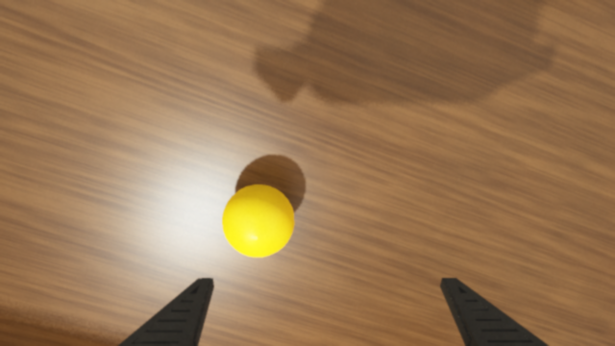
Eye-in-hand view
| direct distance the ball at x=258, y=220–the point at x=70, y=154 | 0.125 m |
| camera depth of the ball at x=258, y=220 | 0.218 m |
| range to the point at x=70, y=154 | 0.243 m |
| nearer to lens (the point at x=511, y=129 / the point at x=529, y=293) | the point at x=511, y=129 |
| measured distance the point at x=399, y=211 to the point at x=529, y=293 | 0.121 m |
